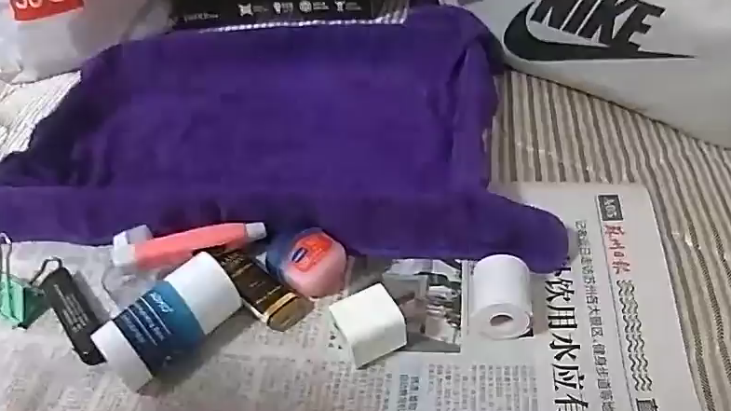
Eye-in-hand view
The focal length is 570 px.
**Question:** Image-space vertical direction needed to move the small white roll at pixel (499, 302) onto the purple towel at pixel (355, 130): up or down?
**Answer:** up

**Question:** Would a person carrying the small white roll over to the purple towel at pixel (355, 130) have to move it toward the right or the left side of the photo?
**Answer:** left

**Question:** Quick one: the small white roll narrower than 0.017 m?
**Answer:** no

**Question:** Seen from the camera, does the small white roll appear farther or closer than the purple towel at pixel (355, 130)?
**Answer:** closer

